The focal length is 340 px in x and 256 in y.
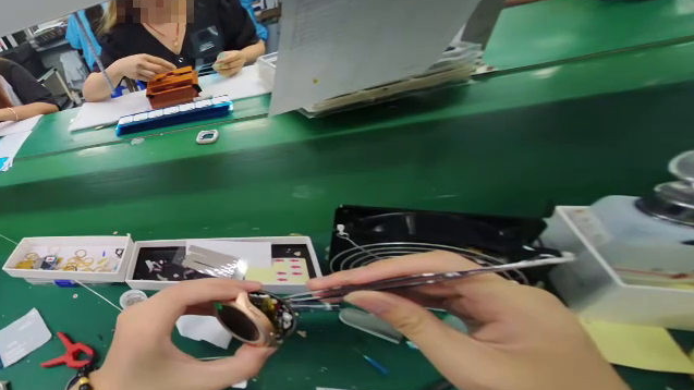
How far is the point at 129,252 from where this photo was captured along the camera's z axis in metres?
0.364

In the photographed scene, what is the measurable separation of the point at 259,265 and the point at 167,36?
3.041ft

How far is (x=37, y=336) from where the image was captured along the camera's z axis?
28.6cm

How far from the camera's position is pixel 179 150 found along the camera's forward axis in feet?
2.095

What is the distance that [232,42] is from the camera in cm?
103.7

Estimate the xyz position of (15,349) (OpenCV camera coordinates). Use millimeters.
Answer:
(-313, 241, 268)

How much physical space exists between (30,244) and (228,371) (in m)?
0.359

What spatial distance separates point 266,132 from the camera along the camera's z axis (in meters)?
0.691

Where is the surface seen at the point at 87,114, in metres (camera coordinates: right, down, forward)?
(-0.604, -0.308, 0.779)

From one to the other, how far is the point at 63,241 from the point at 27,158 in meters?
0.453

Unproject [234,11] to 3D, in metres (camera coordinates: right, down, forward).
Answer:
(-0.235, -0.655, 0.941)

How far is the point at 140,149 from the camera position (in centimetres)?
64.0

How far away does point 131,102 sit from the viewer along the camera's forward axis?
841 millimetres

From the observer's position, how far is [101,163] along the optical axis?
0.591 metres

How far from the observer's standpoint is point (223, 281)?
0.780ft
